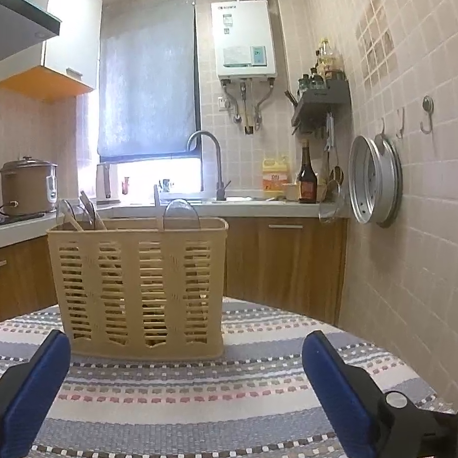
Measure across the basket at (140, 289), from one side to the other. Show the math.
Physical size ≈ 16.3 cm
Opposite edges: (137, 219), (140, 360)
Size in pixels = √((140 - 137)² + (360 - 219)²) = 141 px
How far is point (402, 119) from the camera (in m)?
0.58
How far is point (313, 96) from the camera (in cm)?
99.9
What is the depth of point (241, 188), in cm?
179.3
